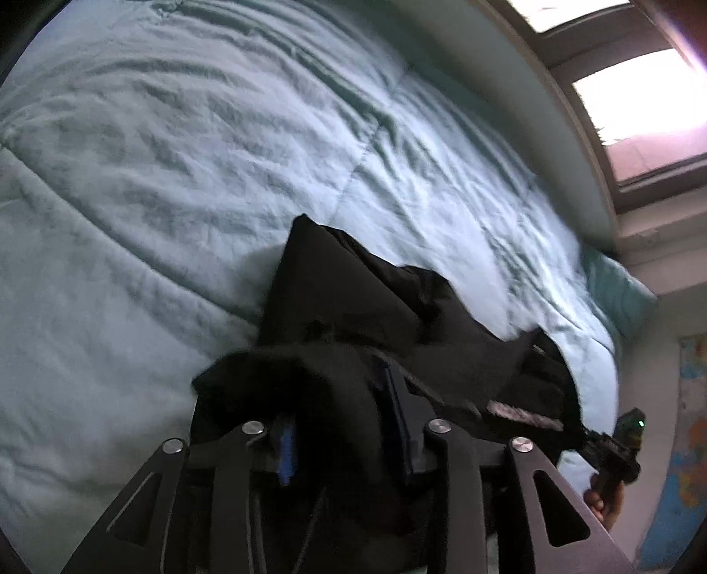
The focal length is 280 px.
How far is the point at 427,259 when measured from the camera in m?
0.302

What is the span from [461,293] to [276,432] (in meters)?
0.303

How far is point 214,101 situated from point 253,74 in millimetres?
62

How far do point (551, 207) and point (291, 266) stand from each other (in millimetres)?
676

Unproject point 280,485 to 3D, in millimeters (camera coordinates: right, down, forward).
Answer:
(-21, 57, 61)

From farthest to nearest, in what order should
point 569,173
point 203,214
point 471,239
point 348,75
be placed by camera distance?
point 569,173 → point 471,239 → point 348,75 → point 203,214

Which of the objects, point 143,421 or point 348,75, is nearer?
point 143,421

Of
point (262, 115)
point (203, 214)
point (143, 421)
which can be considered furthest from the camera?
point (262, 115)

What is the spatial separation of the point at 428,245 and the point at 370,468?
0.271 metres

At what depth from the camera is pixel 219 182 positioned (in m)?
0.182

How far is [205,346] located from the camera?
16.3 cm

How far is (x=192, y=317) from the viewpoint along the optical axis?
0.528ft

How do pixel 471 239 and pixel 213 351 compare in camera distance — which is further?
pixel 471 239

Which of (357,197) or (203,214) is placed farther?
(357,197)

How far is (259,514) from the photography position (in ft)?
0.152

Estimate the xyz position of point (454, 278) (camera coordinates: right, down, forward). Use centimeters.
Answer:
(12.6, -1.1, 32.6)

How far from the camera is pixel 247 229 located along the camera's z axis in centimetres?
19.1

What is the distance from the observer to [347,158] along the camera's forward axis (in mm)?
256

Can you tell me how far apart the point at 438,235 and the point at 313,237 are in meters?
0.186

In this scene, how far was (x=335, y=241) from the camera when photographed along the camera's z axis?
0.205 metres

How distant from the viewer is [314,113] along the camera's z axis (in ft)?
0.791

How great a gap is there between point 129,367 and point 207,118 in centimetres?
20.4

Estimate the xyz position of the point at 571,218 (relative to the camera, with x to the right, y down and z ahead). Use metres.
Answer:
(0.643, -0.210, 0.598)
